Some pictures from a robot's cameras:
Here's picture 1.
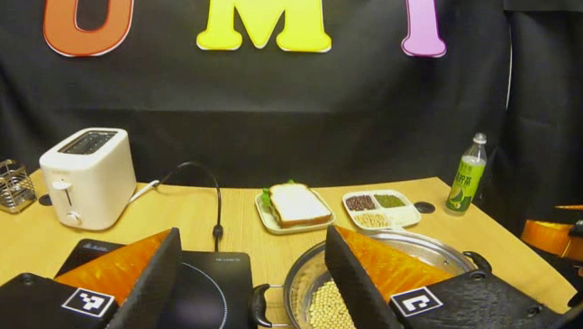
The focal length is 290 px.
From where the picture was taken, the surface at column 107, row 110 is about 62.1 cm away.
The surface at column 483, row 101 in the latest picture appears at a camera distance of 79.1 cm.
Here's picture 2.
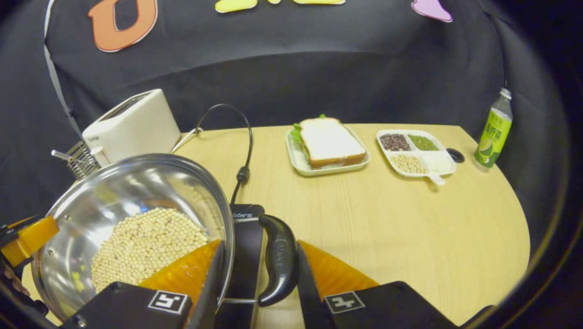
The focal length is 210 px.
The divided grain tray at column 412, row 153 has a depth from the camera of 37.4 cm.
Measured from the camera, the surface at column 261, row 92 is 55.6 cm away.
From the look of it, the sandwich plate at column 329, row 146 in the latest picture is 37.5 cm from the camera.
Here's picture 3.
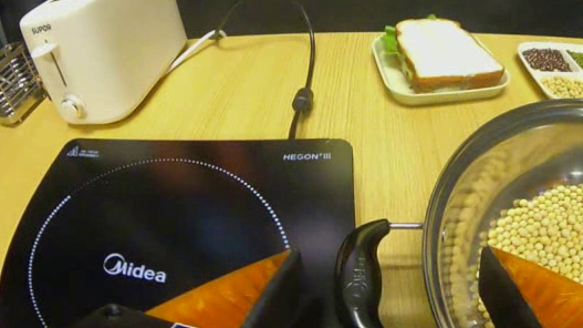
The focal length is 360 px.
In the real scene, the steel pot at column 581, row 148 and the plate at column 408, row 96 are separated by 17.3 cm, point to point.
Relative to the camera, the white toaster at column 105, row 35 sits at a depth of 32.1 cm.
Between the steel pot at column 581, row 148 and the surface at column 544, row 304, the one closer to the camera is the surface at column 544, row 304.
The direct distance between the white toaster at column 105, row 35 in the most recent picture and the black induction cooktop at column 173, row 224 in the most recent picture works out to 24.9 cm.
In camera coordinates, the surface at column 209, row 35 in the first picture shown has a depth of 61.5 cm.
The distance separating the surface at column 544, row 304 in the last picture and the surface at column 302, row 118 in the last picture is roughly 28.5 cm.
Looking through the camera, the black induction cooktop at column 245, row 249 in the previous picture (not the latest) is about 19.2 cm away.
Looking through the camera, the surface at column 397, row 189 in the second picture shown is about 32.1 cm away.
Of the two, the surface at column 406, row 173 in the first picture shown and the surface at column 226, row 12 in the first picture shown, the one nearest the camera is the surface at column 226, row 12 in the first picture shown.
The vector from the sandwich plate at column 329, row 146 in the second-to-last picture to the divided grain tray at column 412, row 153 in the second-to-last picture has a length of 18.3 cm.
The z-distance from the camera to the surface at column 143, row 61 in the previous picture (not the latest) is 42.8 cm.
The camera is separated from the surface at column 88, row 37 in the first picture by 52.5 cm.
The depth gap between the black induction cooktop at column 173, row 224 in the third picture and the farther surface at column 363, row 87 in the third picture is 14.3 cm.
